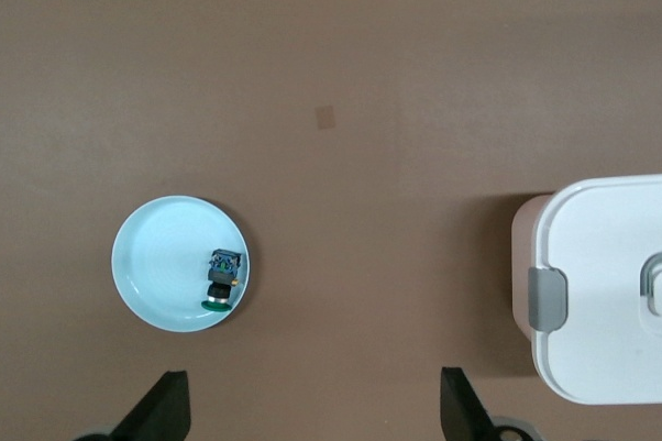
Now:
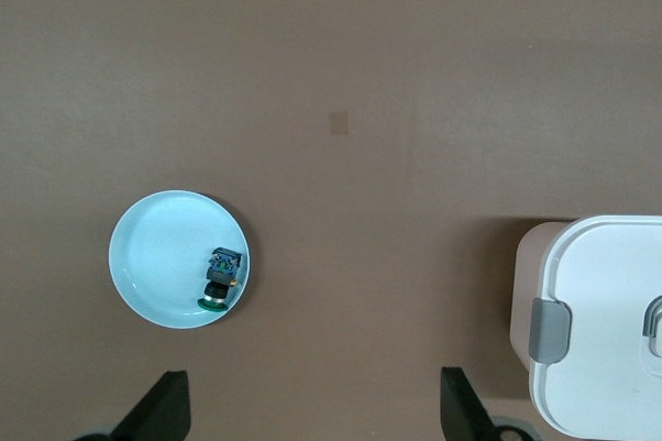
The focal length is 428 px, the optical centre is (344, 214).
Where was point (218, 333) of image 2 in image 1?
[223, 334]
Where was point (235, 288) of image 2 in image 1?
[237, 288]
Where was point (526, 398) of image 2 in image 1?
[531, 372]
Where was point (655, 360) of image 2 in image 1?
[655, 319]
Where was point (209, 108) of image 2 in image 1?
[198, 113]
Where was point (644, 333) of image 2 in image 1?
[642, 293]
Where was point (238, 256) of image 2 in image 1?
[237, 256]
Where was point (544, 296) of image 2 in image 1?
[539, 265]
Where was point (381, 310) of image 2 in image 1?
[382, 298]
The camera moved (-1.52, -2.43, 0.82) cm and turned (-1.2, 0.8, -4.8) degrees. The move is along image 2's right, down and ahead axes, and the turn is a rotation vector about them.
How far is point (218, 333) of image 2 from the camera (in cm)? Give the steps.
Match in image 1: (223, 334)
Lens distortion: small
Without the rotation = (223, 334) rotated by (1.2, -0.8, 4.8) degrees = (208, 314)
Disparity in y = 314 − 333 = -19 px
Pixels from centre = 314 − 214 = 100 px
Depth = (focal length × move down − pixels from centre × move ahead) / disparity = (428 × (-2.43) − 100 × 0.82) / (-19) = (-1040.04 − 82) / (-19) = -1122.04 / (-19) = 59.1 cm
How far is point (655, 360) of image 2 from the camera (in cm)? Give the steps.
Match in image 1: (655, 319)
Lens distortion: small
Without the rotation = (655, 319) rotated by (1.2, -0.8, 4.8) degrees = (635, 334)
Disparity in y = 334 − 360 = -26 px
Pixels from centre = 334 − 214 = 120 px
Depth = (focal length × move down − pixels from centre × move ahead) / disparity = (428 × (-2.43) − 120 × 0.82) / (-26) = (-1040.04 − 98.4) / (-26) = -1138.44 / (-26) = 43.8 cm
